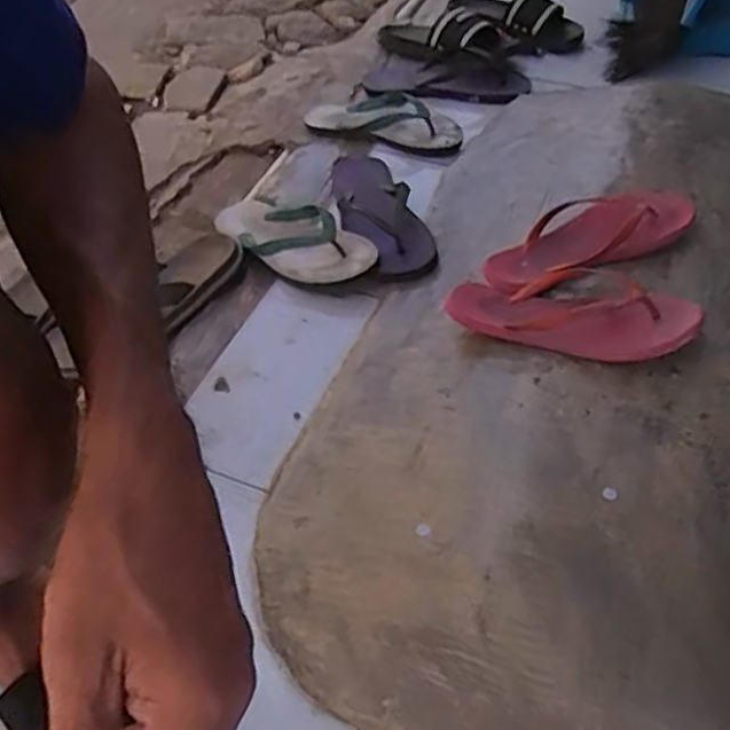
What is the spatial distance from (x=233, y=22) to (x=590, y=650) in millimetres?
1437

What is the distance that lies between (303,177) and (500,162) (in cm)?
28.7

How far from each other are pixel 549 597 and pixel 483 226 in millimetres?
534

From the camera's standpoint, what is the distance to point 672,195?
872 millimetres

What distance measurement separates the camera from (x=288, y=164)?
1134mm

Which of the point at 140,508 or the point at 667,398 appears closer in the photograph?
the point at 140,508

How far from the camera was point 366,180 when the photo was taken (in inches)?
43.08

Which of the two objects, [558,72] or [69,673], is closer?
[69,673]

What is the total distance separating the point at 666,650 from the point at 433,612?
0.559 feet

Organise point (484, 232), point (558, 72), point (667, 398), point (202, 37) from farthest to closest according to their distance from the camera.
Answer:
point (202, 37) → point (558, 72) → point (484, 232) → point (667, 398)

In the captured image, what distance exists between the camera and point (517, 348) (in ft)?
2.55

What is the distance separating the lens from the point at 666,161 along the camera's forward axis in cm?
96.8

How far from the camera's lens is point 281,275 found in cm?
94.8

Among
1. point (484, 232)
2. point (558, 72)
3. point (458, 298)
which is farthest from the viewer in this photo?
point (558, 72)

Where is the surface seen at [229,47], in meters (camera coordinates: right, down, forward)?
(-0.269, -0.631, 1.513)

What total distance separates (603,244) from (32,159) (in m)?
0.68

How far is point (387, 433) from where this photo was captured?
0.75 metres

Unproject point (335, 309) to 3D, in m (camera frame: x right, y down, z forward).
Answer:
(-0.036, -0.067, 0.921)

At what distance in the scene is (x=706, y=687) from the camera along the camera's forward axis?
0.53 m

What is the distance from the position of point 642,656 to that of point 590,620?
42 mm

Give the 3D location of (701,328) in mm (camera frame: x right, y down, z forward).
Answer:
(331, -36, 747)

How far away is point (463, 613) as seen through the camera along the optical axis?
58.2cm

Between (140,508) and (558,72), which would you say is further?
(558,72)
